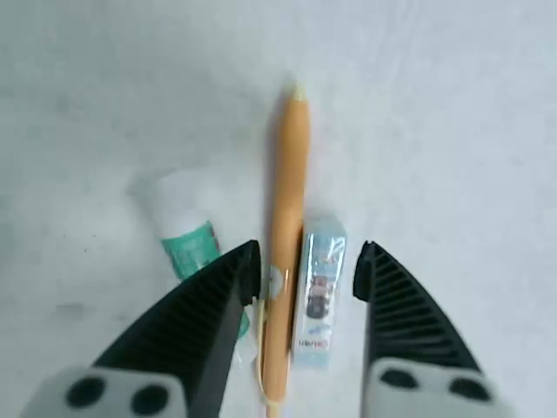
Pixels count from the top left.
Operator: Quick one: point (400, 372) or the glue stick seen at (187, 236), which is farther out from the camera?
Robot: glue stick seen at (187, 236)
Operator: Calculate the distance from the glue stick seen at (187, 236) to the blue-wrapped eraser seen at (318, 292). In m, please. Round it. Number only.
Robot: 0.06
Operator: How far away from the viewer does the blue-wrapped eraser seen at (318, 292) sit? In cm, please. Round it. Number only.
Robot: 15
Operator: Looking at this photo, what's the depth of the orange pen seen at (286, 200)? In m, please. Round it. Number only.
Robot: 0.15
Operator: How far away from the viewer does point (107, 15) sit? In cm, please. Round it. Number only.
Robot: 14
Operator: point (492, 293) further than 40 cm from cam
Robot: no
